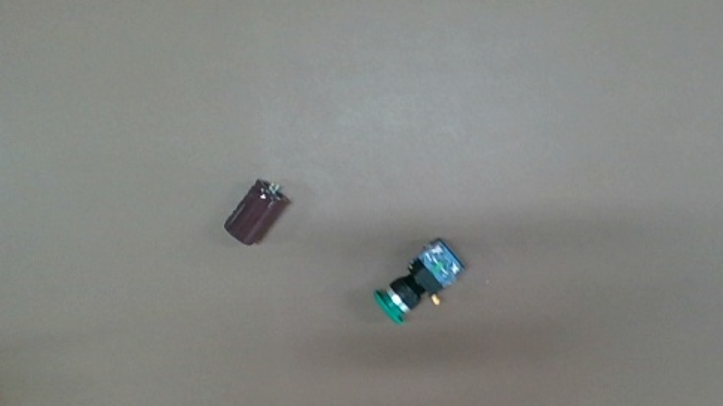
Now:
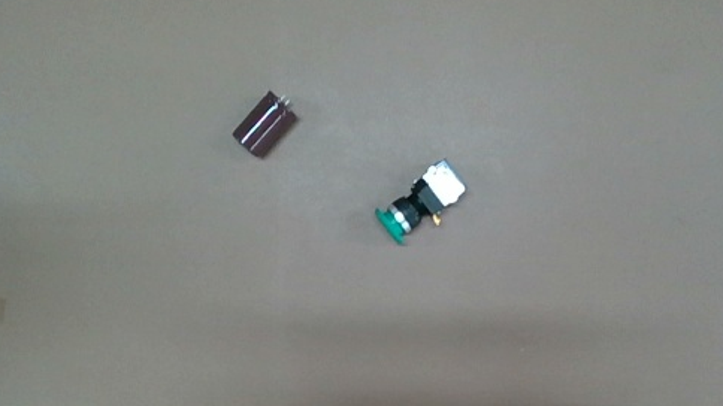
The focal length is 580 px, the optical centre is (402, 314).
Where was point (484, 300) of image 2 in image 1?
[489, 370]
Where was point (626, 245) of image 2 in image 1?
[632, 309]
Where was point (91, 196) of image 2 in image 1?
[92, 288]
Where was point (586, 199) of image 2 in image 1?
[589, 265]
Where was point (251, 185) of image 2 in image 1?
[248, 270]
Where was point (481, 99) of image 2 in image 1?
[476, 171]
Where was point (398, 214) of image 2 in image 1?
[395, 296]
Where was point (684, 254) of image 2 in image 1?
[693, 315]
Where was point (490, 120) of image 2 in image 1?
[486, 191]
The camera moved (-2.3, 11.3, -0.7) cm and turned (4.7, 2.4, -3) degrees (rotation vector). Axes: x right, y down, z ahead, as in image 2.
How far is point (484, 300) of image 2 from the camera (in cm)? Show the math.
In image 1: (489, 370)
Lens distortion: small
With the camera's turn undone = (489, 370) rotated by (-4.7, -2.4, 3) degrees = (461, 422)
Parallax in y = 422 - 300 = 122 px
Pixels from centre = 422 - 314 = 108 px
Depth = (focal length * move down - pixels from centre * move ahead) / parallax = (580 * 11.3 - 108 * (-0.7)) / 122 = (6554 - (-75.6)) / 122 = 6629.6 / 122 = 54.3 cm
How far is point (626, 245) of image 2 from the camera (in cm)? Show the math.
In image 1: (632, 309)
Lens distortion: small
With the camera's turn undone = (632, 309) rotated by (-4.7, -2.4, 3) degrees = (604, 368)
Parallax in y = 368 - 245 = 123 px
Pixels from centre = 368 - 314 = 54 px
Depth = (focal length * move down - pixels from centre * move ahead) / parallax = (580 * 11.3 - 54 * (-0.7)) / 123 = (6554 - (-37.8)) / 123 = 6591.8 / 123 = 53.6 cm
